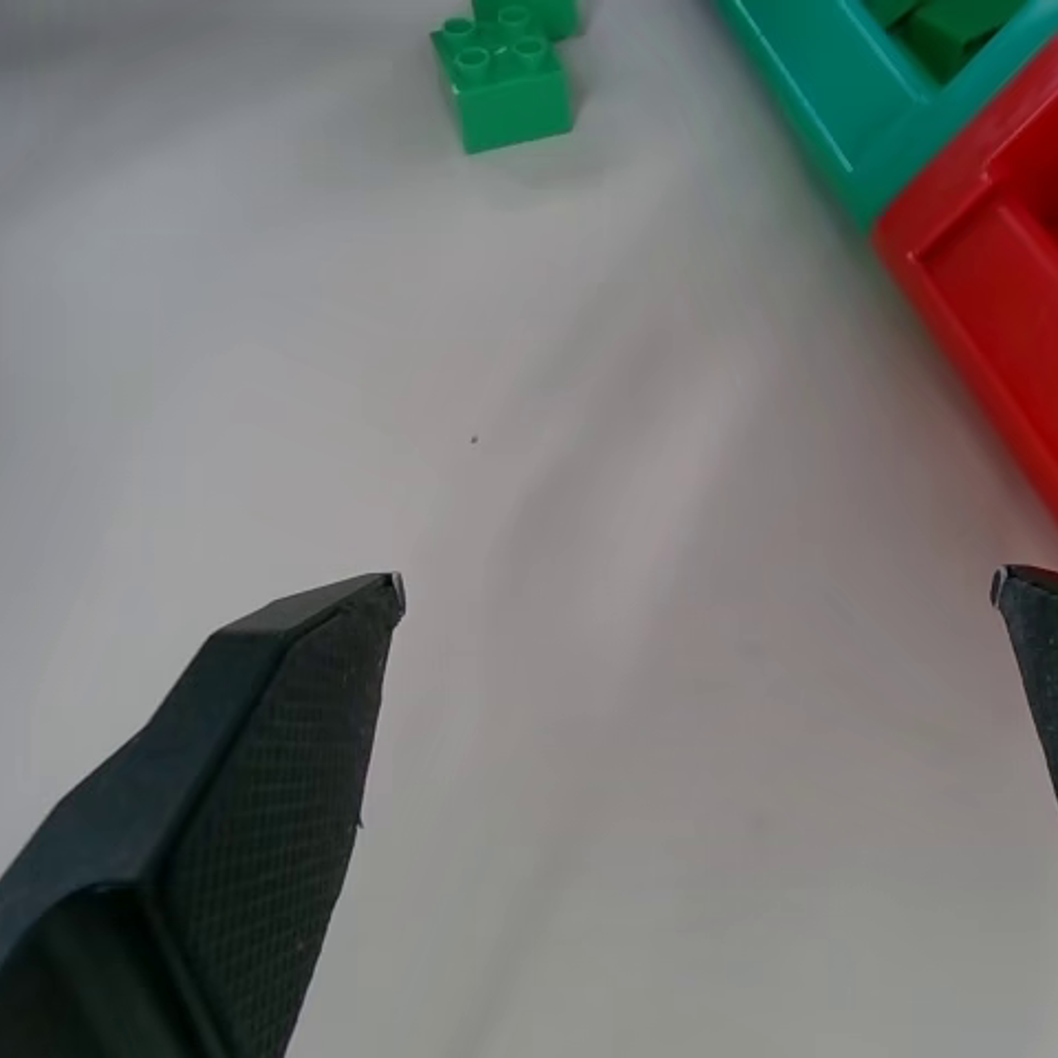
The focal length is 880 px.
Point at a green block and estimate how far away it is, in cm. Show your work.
Position in the image: (510, 87)
Edge pixels: (450, 92), (557, 60)
Span in the image = sqrt((557 - 450)**2 + (92 - 60)**2) = 112 px
Physical span ~ 3.1 cm
Distance from the camera = focal length * physical span / span in the image = 880 * 3.1 / 112 = 24.4 cm
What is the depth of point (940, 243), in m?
0.18
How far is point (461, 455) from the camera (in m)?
0.20
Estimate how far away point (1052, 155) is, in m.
0.17
